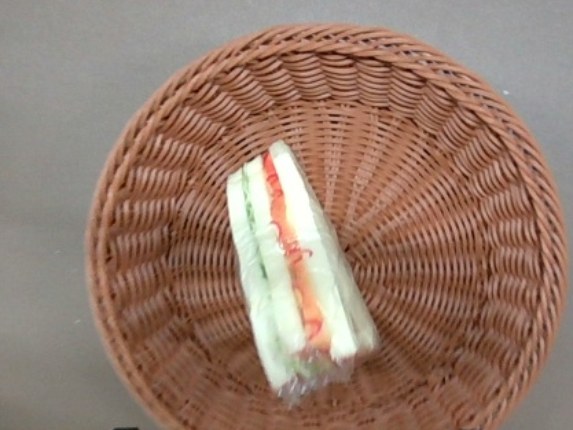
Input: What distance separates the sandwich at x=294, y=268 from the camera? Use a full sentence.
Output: The depth of the sandwich at x=294, y=268 is 11 inches.
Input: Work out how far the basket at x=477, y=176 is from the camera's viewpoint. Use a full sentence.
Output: The basket at x=477, y=176 has a depth from the camera of 13 inches.
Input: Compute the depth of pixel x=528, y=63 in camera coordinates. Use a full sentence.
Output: The z-distance from the camera to pixel x=528, y=63 is 13 inches.
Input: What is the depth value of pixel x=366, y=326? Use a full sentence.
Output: The camera is separated from pixel x=366, y=326 by 11 inches.
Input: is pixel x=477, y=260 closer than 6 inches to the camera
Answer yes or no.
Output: No.
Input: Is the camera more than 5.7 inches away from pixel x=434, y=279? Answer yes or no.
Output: Yes.
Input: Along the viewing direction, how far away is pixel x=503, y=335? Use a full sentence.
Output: The distance between the lens and pixel x=503, y=335 is 13 inches.
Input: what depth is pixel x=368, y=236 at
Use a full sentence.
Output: Along the camera's viewing axis, pixel x=368, y=236 is 14 inches out.
